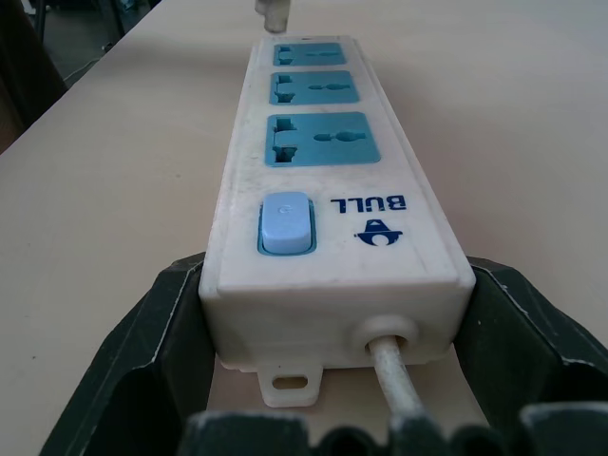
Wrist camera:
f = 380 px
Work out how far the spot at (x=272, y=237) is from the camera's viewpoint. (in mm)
77
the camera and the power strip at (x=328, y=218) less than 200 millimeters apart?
Yes
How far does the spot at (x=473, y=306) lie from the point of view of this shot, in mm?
76
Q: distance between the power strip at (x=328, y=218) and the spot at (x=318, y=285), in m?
0.019
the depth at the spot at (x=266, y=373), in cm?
8.8
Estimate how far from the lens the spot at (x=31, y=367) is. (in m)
0.098
